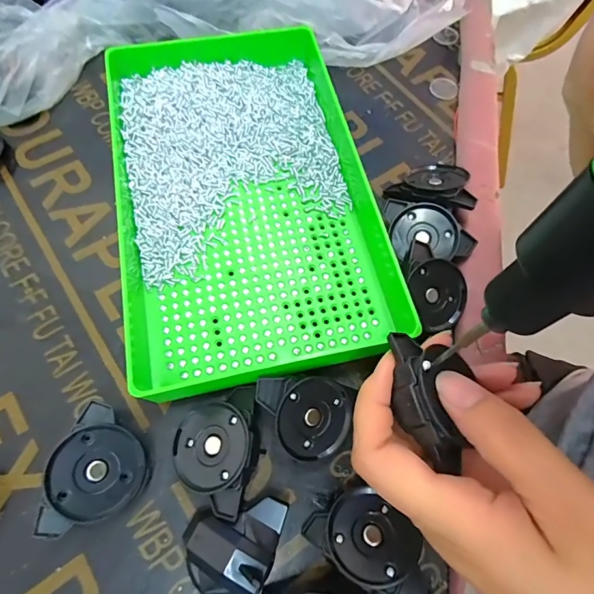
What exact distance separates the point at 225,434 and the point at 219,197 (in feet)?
0.486

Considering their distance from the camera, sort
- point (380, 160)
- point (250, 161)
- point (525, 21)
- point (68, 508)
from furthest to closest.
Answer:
1. point (525, 21)
2. point (380, 160)
3. point (250, 161)
4. point (68, 508)

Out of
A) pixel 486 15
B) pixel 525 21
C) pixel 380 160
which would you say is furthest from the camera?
pixel 525 21

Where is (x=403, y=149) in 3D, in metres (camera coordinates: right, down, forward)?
(0.082, -0.113, 0.302)

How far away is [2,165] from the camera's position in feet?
0.913

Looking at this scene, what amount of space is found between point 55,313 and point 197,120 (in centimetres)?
16.0

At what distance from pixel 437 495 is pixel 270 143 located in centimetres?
23.5

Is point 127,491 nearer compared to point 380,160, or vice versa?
point 127,491

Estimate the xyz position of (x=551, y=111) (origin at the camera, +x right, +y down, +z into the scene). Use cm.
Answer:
(85.2, -61.9, 131.7)

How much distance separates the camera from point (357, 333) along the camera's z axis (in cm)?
23.0

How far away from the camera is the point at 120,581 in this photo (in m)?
0.189

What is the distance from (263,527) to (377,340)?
113 mm

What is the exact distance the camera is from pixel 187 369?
0.218 m

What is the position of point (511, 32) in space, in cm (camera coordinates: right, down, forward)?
(36.1, -44.4, 66.3)

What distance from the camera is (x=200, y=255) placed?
0.243m

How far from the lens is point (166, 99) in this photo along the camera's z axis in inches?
10.91

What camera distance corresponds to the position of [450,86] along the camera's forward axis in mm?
330

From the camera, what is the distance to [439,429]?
0.152m

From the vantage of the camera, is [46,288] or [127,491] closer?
[127,491]

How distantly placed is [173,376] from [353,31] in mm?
296

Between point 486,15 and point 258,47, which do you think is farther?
point 486,15

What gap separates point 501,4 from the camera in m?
0.560

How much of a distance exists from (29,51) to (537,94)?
5.004ft
